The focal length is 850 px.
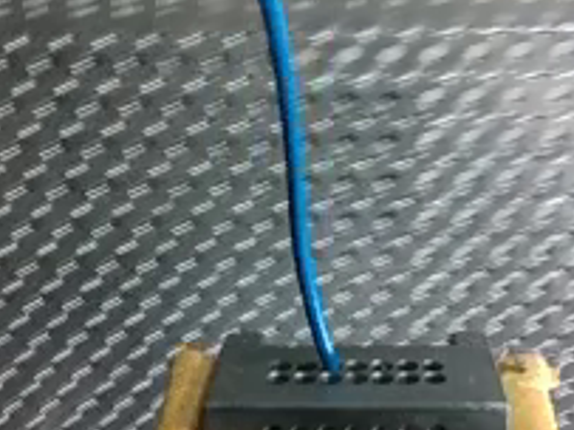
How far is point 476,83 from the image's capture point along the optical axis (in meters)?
0.397

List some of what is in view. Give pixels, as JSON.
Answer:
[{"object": "blue cable", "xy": [292, 151]}, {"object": "connector", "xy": [354, 405]}]

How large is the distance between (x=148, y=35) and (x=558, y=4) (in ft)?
0.613

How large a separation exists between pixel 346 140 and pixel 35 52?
0.149 m

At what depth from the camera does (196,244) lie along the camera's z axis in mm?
434

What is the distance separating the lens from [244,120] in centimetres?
41.1

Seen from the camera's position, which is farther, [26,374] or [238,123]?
[26,374]

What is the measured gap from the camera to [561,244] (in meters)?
0.422

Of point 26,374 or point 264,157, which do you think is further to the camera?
point 26,374

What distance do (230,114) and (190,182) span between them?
41 millimetres

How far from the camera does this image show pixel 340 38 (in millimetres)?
395

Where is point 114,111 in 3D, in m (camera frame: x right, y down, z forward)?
(-0.081, -0.049, 0.414)

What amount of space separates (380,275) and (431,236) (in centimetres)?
3.3

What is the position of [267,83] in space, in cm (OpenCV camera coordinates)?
(-0.9, -6.1, 40.4)

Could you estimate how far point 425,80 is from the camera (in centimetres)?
39.8

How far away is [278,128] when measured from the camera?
0.411m

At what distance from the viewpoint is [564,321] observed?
0.437 m

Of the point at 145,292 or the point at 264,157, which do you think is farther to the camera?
the point at 145,292
